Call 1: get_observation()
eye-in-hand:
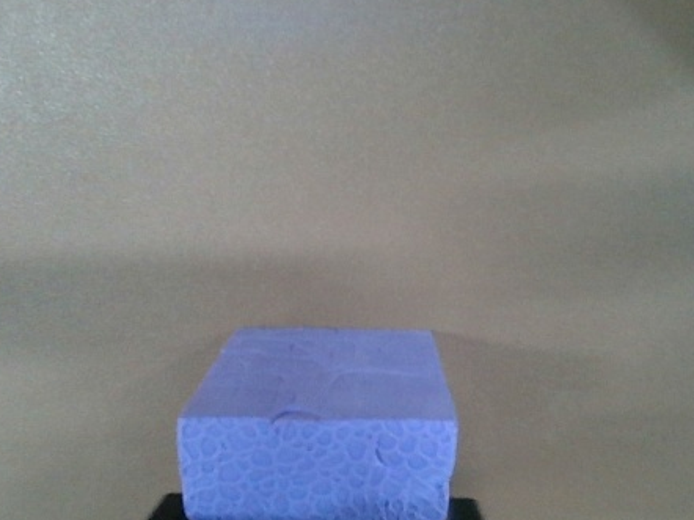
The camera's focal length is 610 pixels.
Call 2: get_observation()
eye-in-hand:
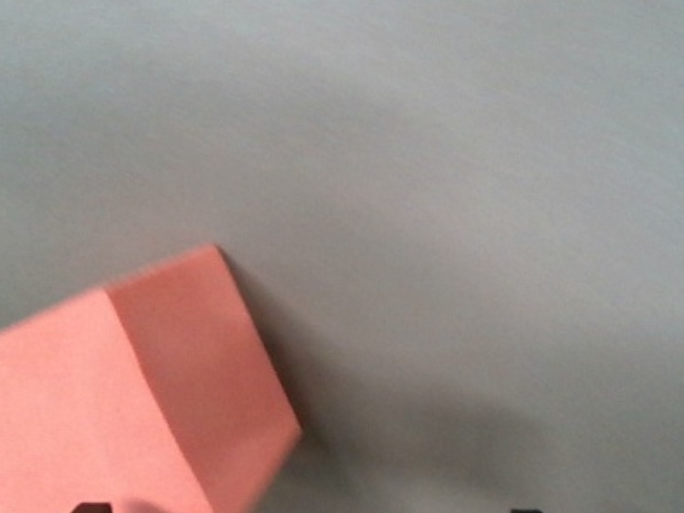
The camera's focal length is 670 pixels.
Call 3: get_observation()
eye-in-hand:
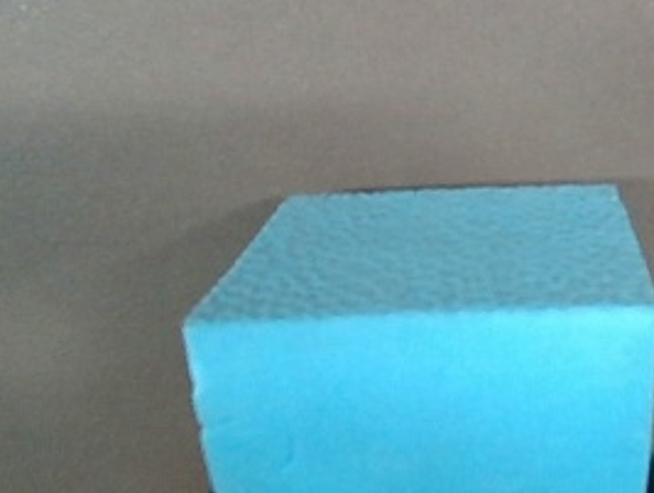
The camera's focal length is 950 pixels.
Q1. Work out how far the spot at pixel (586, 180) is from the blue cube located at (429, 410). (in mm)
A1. They're about 70 millimetres apart.

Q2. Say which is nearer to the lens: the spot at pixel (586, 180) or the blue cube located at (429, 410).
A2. Looks like the blue cube located at (429, 410).

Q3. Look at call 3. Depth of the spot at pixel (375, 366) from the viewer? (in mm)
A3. The spot at pixel (375, 366) sits about 124 millimetres away.

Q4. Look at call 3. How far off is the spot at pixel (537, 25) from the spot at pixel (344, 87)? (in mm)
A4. roughly 38 millimetres

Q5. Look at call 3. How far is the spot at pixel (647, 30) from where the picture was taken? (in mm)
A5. Its depth is about 166 millimetres.

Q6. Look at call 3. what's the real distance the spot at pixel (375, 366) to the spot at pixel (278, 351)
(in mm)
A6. I'd say 12 millimetres.

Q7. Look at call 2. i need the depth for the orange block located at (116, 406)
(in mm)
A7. Its depth is about 149 millimetres.

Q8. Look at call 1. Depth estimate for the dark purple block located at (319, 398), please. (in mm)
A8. Somewhere near 130 millimetres.

